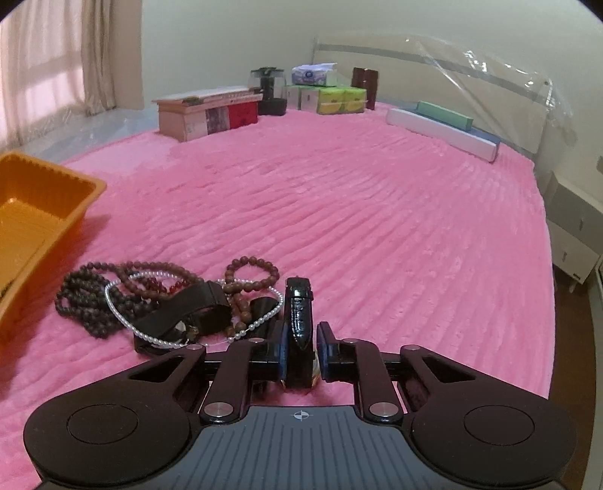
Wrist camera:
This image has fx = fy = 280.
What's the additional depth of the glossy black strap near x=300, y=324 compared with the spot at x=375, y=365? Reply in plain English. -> The depth of the glossy black strap near x=300, y=324 exceeds that of the spot at x=375, y=365 by 6.0 centimeters.
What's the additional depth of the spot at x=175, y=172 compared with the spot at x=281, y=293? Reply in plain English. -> The depth of the spot at x=175, y=172 exceeds that of the spot at x=281, y=293 by 17.6 centimeters.
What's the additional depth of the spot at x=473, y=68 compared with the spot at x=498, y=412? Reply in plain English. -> The depth of the spot at x=473, y=68 exceeds that of the spot at x=498, y=412 by 98.6 centimeters.
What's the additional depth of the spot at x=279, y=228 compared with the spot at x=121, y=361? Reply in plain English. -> The depth of the spot at x=279, y=228 exceeds that of the spot at x=121, y=361 by 13.4 centimeters.
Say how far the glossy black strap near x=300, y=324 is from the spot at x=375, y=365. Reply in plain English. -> Going straight from the glossy black strap near x=300, y=324 to the spot at x=375, y=365 covers 6.5 centimeters.
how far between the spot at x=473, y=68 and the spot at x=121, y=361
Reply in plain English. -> The segment joining the spot at x=473, y=68 and the spot at x=121, y=361 has a length of 176.9 centimeters.
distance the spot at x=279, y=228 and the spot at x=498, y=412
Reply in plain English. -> The vector from the spot at x=279, y=228 to the spot at x=498, y=412 has a length of 26.4 centimeters.
